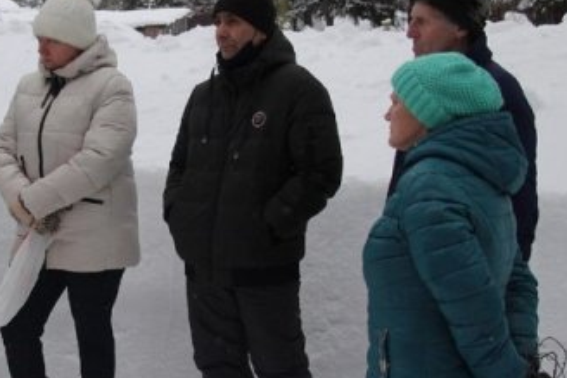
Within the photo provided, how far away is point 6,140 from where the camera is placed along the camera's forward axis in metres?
3.76

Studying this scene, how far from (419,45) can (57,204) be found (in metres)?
1.57

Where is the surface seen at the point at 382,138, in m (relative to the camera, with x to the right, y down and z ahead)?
(0.53, -0.27, 4.80)

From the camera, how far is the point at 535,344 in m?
2.45

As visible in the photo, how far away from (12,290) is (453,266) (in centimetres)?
210

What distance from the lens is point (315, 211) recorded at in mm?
3301

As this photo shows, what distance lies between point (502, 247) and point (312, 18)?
2485cm

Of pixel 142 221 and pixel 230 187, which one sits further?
pixel 142 221

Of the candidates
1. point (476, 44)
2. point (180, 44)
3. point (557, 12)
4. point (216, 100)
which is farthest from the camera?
point (557, 12)

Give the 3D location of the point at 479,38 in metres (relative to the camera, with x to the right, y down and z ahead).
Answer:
(0.64, -0.49, 2.93)

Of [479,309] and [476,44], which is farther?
[476,44]

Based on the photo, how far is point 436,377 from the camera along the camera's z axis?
2230mm

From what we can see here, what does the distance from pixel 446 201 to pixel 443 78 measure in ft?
1.14

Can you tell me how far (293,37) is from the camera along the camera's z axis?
7514mm

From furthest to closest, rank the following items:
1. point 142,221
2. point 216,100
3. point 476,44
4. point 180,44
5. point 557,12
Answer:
1. point 557,12
2. point 180,44
3. point 142,221
4. point 216,100
5. point 476,44

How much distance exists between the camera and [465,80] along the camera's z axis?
233cm

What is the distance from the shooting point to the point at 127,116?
363cm

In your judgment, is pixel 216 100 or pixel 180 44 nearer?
pixel 216 100

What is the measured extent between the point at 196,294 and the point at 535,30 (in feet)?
13.7

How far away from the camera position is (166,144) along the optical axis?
5.03 meters

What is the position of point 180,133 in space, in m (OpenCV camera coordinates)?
(-0.44, -0.24, 3.68)

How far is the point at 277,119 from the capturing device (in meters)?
3.31

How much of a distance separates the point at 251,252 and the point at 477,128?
1250mm
